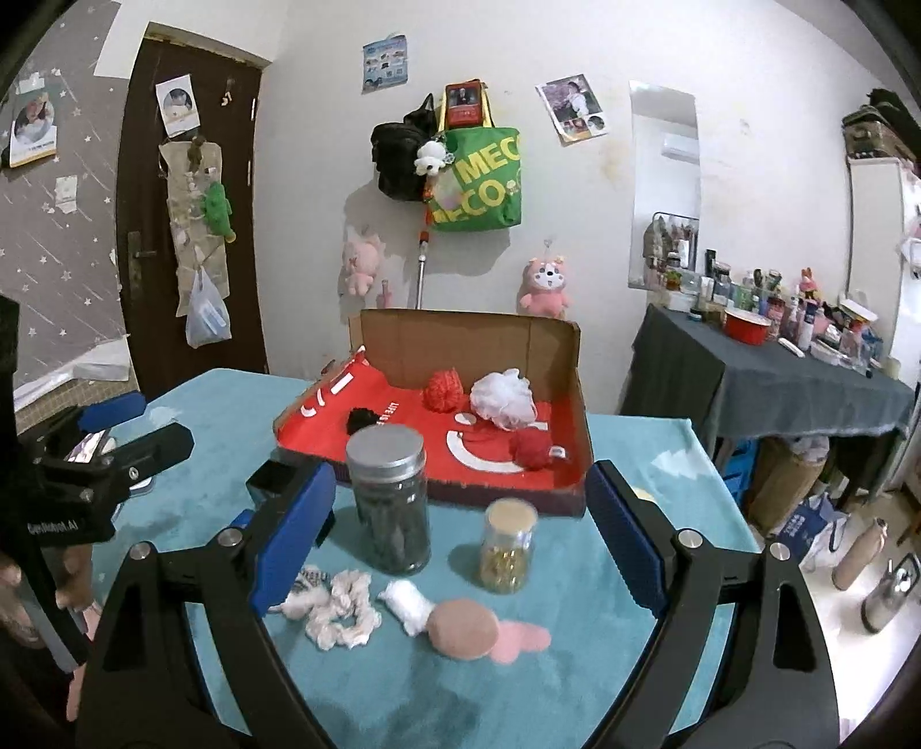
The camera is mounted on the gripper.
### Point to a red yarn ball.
column 444, row 389

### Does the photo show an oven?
No

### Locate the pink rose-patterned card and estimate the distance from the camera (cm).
Not in this picture

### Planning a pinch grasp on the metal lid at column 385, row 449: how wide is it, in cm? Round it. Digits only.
6

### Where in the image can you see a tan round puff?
column 464, row 628

